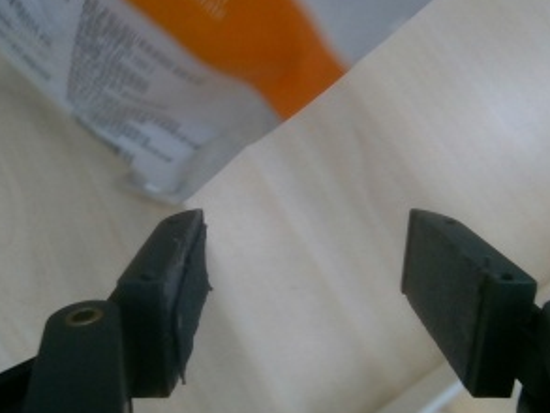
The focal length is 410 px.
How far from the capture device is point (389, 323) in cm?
20.5

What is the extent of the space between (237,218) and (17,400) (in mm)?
149

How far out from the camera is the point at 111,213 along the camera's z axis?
197mm

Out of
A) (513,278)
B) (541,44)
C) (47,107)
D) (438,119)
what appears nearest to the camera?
(513,278)

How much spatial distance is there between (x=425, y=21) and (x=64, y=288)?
0.910ft

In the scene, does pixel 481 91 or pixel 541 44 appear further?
pixel 541 44

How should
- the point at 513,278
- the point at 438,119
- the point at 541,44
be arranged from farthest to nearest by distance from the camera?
the point at 541,44
the point at 438,119
the point at 513,278

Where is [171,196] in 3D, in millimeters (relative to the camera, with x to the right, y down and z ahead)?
(-49, -5, 193)

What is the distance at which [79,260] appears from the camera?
0.186 metres

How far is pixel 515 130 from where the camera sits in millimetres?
266

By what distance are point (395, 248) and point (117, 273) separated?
14.2cm

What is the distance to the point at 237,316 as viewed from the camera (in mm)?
191

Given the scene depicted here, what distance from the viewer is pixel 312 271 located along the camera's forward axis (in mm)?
206

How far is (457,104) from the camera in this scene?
0.264 meters

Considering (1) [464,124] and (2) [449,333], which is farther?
(1) [464,124]

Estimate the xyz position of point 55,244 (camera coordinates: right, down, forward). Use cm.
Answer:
(-10.2, 1.8, 18.6)

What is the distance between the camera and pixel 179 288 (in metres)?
0.076

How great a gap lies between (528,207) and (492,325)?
216 millimetres

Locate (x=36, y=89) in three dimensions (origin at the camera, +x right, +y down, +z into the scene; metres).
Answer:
(-0.125, -0.062, 0.212)

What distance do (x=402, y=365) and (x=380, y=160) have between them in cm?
11.1

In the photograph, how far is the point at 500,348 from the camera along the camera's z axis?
2.62 inches

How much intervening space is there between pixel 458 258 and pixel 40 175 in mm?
193
